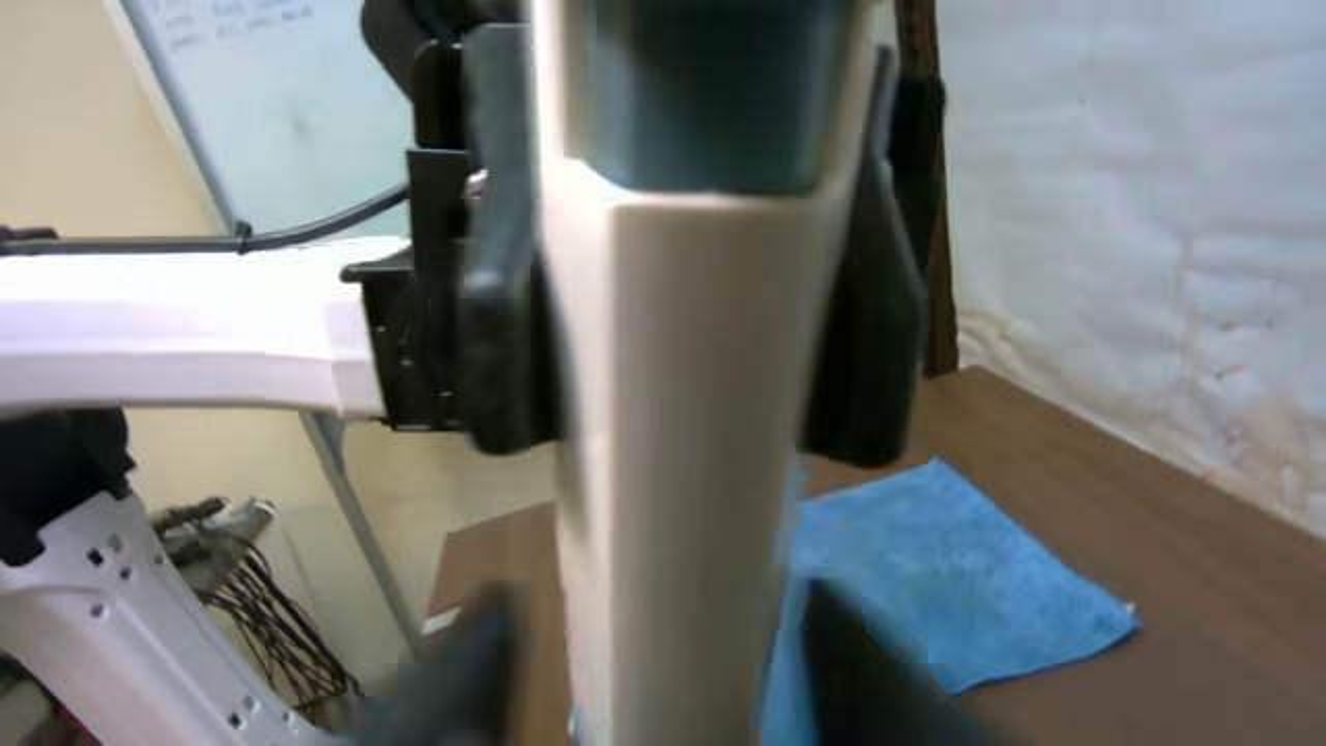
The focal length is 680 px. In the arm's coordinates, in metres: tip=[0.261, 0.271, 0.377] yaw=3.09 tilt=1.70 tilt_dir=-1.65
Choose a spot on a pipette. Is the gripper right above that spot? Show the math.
Pipette: at (674, 415)
Where the gripper would land: below the picture
Gap right in the picture ≈ 0.011 m
Gap up in the picture ≈ -0.025 m, ignoring height (the point only appears above the landing spot because of the viewpoint)
Picture right, in the arm's axes = (cos(yaw), sin(yaw)) = (cos(3.09), sin(3.09)) = (-0.999, 0.052)
Picture up, in the arm's axes = (-sin(yaw), cos(yaw)) = (-0.052, -0.999)
Move = gap right × picture right + gap up × picture up = 0.011 × (-0.999, 0.052) + (-0.025) × (-0.052, -0.999) = (-0.010, 0.026) m
New position = tip + move = (0.261, 0.271) + (-0.010, 0.026) = (0.251, 0.297) m
Distance to move = √((-0.010)² + 0.026²) = 0.028 m
Lined up (within 0.02 m)? 0.028 ≥ 0.02, so no
